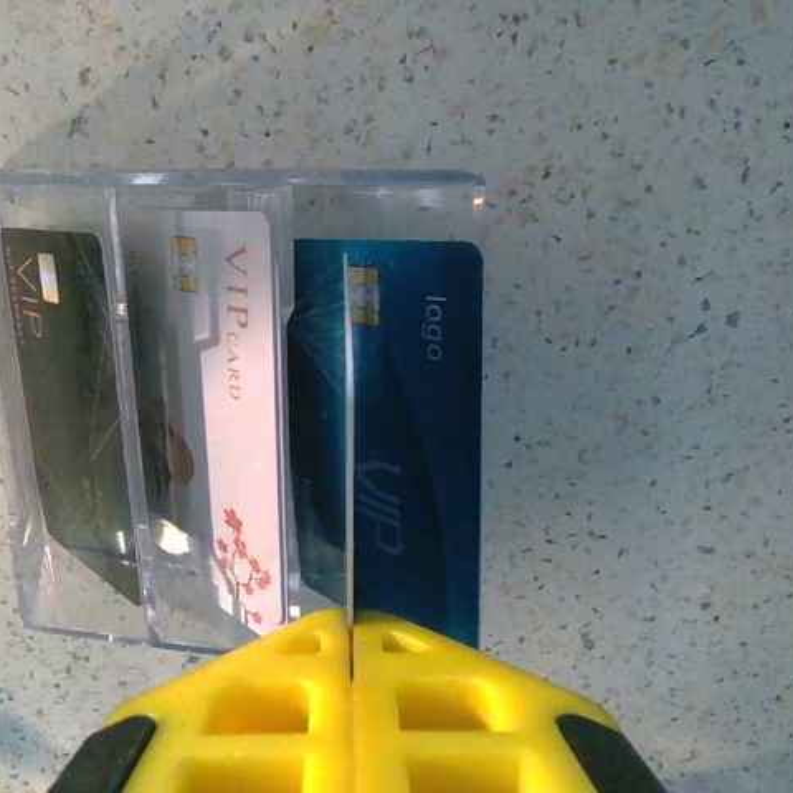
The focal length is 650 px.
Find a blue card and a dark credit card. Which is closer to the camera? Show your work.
Blue card: pixel (415, 289), depth: about 11.4 cm
Dark credit card: pixel (55, 268), depth: about 13.4 cm
Compare the depths: 11.4 < 13.4
Closer: blue card
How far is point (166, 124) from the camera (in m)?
0.16
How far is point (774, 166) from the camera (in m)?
0.16
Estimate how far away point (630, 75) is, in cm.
15.8
